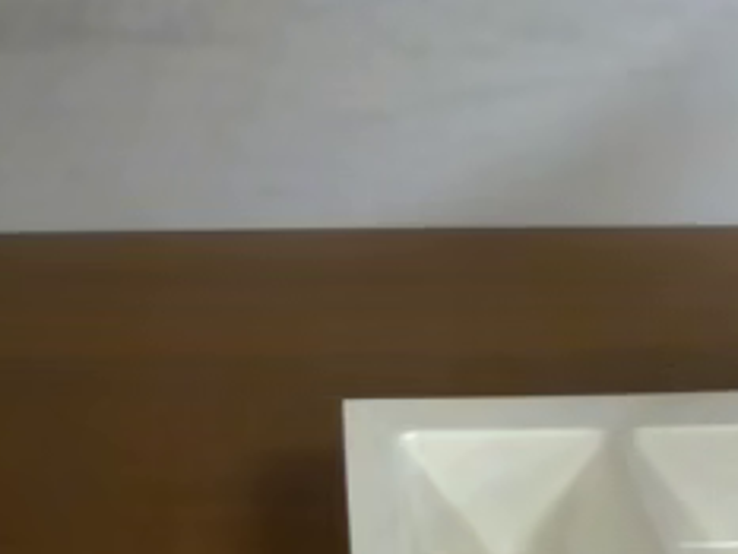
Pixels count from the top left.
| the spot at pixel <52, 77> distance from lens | 57.9 centimetres |
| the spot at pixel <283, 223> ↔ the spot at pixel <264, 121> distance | 6.2 centimetres |
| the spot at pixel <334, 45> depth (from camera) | 57.9 centimetres |
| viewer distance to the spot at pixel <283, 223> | 62.1 centimetres |
